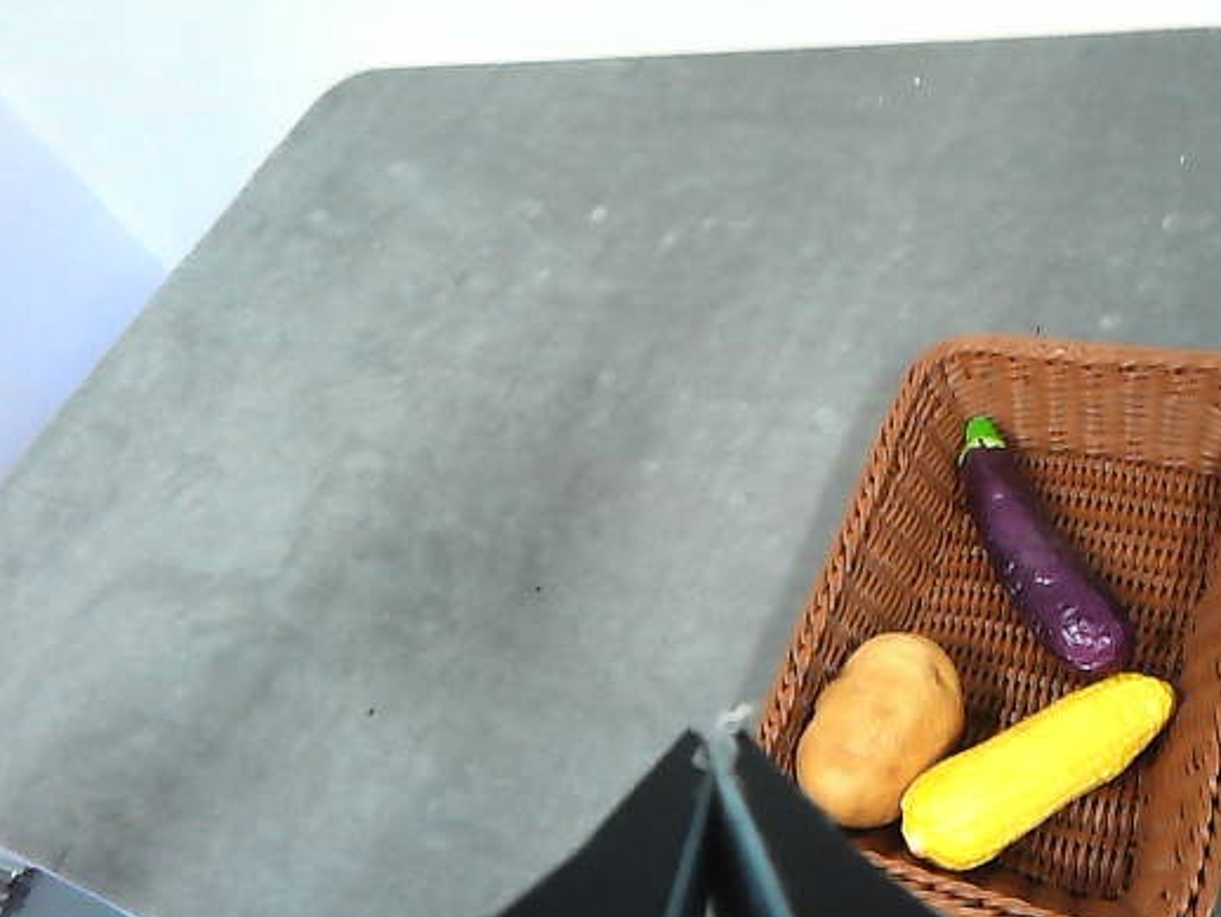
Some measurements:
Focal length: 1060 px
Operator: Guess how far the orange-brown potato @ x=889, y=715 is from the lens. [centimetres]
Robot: 44.9 centimetres
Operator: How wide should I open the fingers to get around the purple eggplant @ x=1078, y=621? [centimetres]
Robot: 3.2 centimetres
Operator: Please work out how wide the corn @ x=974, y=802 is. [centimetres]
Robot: 3.6 centimetres
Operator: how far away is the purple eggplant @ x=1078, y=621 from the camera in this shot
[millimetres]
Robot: 463 millimetres
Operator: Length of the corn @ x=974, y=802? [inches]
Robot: 5.0 inches
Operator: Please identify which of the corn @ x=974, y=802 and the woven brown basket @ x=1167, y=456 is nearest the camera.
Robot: the corn
